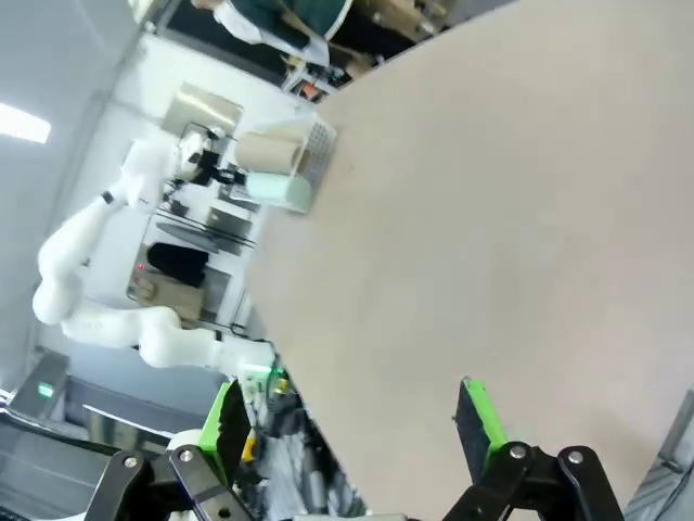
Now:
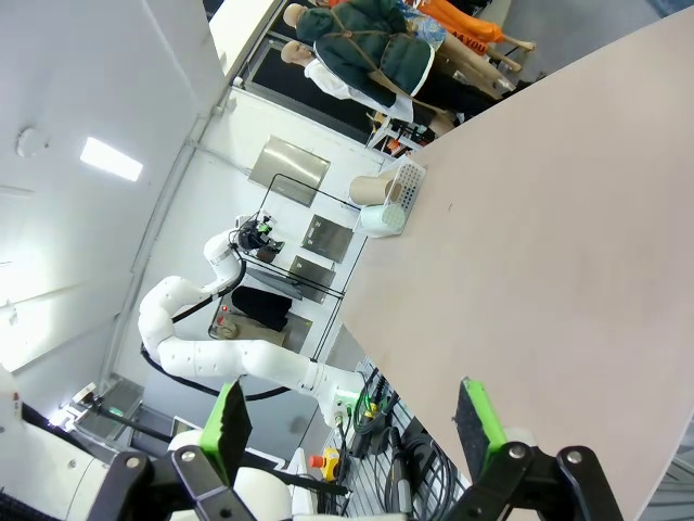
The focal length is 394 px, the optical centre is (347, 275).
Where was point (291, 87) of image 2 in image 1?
[204, 31]
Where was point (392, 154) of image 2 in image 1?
[308, 99]
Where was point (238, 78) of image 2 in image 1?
[150, 24]
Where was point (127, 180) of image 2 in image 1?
[35, 143]
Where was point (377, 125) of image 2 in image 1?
[293, 69]
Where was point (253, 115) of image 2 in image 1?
[165, 62]
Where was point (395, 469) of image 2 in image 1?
[307, 458]
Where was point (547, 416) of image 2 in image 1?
[455, 460]
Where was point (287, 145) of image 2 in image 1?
[200, 92]
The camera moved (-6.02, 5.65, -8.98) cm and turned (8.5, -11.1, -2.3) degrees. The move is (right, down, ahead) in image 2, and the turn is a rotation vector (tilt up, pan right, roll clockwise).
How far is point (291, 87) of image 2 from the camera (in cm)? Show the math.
In image 1: (204, 31)
Lens distortion: too large to triangulate
Depth by eye: about 439.1 cm
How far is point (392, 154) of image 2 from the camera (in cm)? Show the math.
In image 1: (308, 99)
Lens distortion: too large to triangulate
Depth by eye: about 372.1 cm
